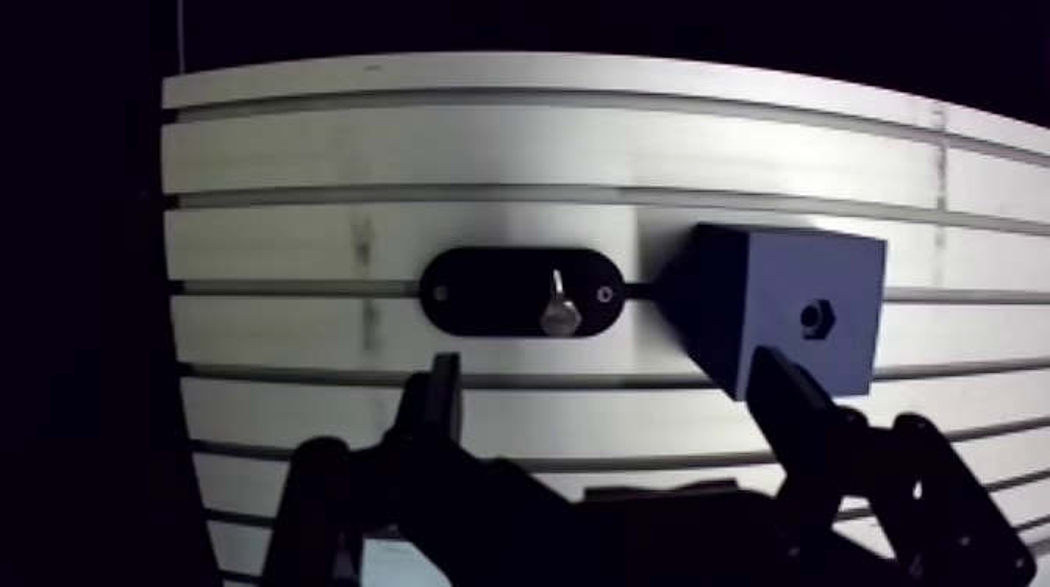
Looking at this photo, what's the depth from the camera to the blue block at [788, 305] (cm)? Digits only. 23.9
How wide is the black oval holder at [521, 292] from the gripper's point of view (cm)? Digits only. 4.4
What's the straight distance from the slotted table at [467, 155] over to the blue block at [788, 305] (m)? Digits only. 0.171
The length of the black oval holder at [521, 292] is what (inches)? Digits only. 4.1
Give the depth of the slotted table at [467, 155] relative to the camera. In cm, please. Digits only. 29.8
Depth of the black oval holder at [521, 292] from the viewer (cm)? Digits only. 29.6
